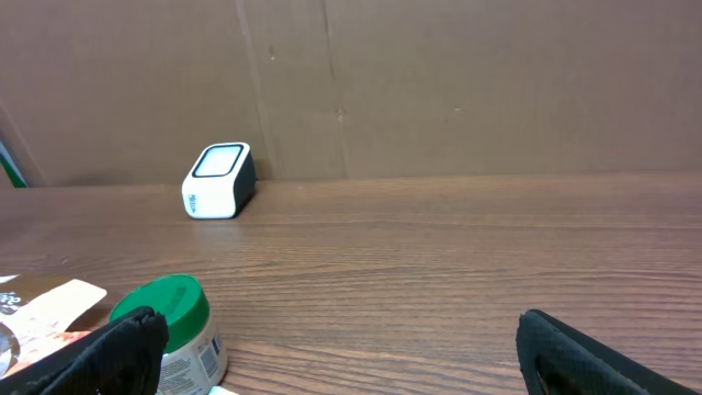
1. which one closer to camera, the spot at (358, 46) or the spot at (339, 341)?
Closer: the spot at (339, 341)
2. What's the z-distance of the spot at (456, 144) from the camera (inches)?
The camera is 23.0 inches from the spot at (456, 144).
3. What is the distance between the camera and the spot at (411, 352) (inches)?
Looks like 11.7 inches.
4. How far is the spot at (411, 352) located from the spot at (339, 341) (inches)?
Around 2.5 inches.
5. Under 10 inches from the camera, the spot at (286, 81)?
no
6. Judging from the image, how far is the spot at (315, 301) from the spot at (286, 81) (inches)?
My estimate is 15.2 inches.
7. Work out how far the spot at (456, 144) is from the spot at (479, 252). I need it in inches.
roughly 9.2 inches
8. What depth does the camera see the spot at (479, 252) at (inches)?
Estimated at 16.1 inches.
